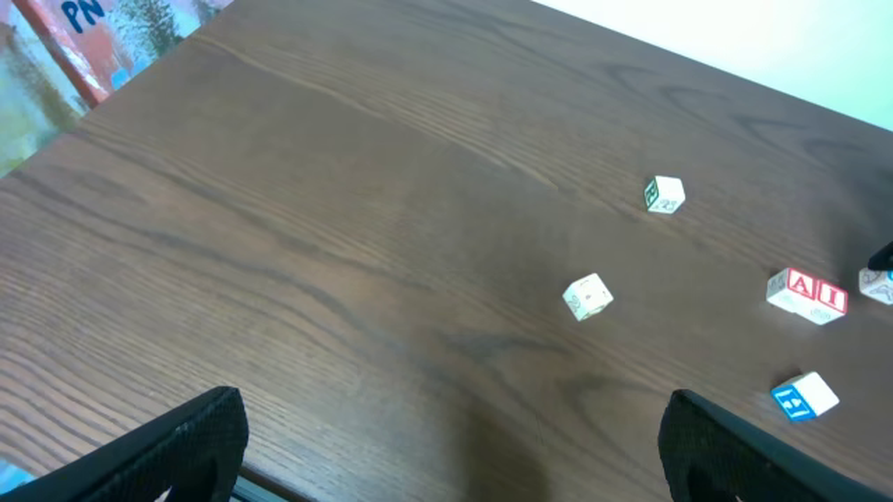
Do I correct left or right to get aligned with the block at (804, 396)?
Right.

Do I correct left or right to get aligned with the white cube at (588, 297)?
Right.

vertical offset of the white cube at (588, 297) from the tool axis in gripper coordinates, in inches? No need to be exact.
Down 6 in.

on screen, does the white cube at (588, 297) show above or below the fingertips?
Above.

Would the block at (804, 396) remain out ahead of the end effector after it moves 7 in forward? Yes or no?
Yes.

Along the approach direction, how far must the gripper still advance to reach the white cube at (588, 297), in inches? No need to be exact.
Roughly 12 in.

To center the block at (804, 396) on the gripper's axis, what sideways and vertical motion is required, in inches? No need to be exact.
Right 12 in / down 9 in.

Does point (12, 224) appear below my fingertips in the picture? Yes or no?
No.

